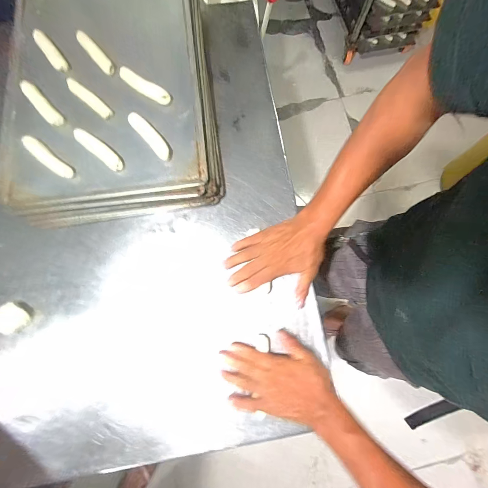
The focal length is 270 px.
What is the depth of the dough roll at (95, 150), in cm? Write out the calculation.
Endpoints: (74, 128), (123, 169)
True size ≈ 10.4 cm
Size in the image = √((123 − 74)² + (169 − 128)²) = 64 px
Distance = focal length × true size / size in the image = 270 × 10.4 / 64 = 43.9 cm
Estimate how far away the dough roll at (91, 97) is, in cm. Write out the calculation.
Endpoints: (66, 79), (111, 116)
True size ≈ 10.2 cm
Size in the image = √((111 − 66)² + (116 − 79)²) = 58 px
Distance = focal length × true size / size in the image = 270 × 10.2 / 58 = 47.5 cm
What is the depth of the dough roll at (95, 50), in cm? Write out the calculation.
Endpoints: (76, 31), (113, 74)
True size ≈ 10.2 cm
Size in the image = √((113 − 76)² + (74 − 31)²) = 57 px
Distance = focal length × true size / size in the image = 270 × 10.2 / 57 = 48.3 cm
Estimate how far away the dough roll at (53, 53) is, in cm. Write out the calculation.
Endpoints: (34, 29), (66, 72)
True size ≈ 9.5 cm
Size in the image = √((66 − 34)² + (72 − 29)²) = 54 px
Distance = focal length × true size / size in the image = 270 × 9.5 / 54 = 47.5 cm
